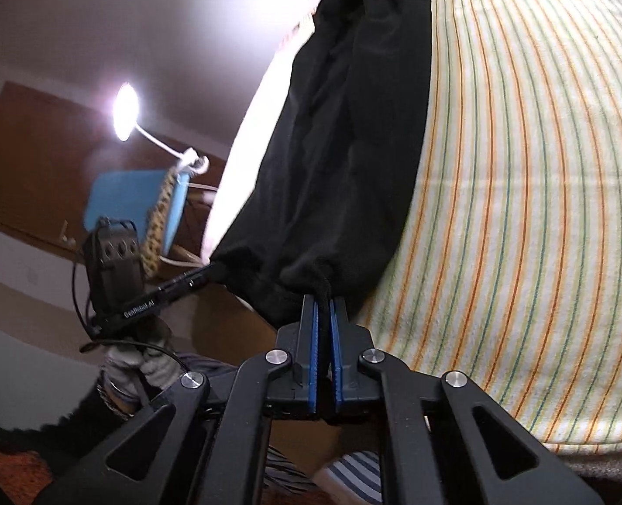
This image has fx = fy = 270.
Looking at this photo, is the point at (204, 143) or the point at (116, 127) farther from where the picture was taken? the point at (204, 143)
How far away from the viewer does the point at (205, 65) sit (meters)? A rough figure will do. roughly 0.76 m
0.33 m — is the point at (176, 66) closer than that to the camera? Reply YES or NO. NO
